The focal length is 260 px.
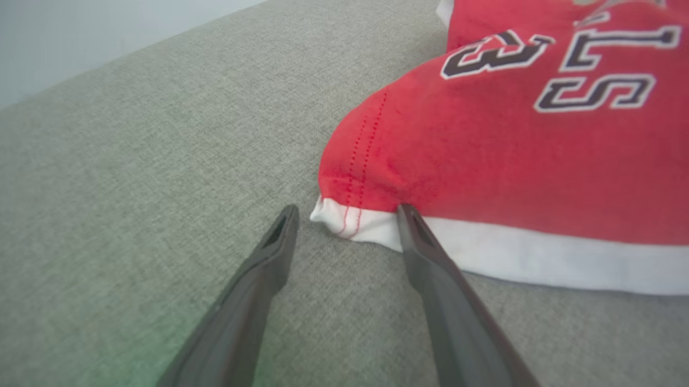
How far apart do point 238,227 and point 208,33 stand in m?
0.165

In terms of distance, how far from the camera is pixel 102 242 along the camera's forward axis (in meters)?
0.094

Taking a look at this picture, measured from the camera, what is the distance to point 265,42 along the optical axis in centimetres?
17.5

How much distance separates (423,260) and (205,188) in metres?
0.091

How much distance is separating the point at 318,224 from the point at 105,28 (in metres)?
0.368

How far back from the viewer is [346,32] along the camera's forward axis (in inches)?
7.38

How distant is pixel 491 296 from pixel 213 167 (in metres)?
0.126

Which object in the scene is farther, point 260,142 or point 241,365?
point 260,142

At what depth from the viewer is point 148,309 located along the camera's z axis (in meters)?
0.084

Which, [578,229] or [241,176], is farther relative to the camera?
[241,176]

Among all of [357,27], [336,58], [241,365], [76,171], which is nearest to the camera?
[241,365]

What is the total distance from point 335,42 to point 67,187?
17.1cm

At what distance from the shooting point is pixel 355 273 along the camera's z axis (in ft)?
0.319

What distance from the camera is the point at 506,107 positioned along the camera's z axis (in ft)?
0.265

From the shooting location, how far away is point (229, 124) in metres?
0.130

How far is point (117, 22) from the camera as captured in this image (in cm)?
27.5

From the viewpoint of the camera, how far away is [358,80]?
15.6 centimetres

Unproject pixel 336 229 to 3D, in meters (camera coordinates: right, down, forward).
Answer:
(-0.004, 0.009, 0.101)

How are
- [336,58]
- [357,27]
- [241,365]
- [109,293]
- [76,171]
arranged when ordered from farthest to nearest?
1. [357,27]
2. [336,58]
3. [76,171]
4. [109,293]
5. [241,365]

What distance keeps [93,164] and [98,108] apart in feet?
0.142

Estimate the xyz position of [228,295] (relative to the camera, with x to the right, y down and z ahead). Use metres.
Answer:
(-0.030, 0.023, 0.067)

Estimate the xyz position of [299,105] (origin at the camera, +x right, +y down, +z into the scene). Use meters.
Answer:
(-0.026, -0.055, 0.140)

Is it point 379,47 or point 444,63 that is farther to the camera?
point 379,47
